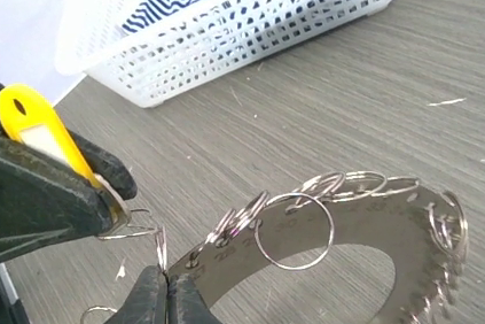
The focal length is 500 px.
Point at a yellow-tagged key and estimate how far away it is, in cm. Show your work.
Pixel: (33, 128)
Endpoints: (0, 91), (97, 188)
Apparent size = √((97 - 0)² + (188 - 91)²) = 137 px
True size ≈ 3.5 cm
Distance = focal length × true size / apparent size = 500 × 3.5 / 137 = 12.8 cm
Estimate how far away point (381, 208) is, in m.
0.163
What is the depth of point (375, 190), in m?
0.161
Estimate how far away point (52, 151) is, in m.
0.134
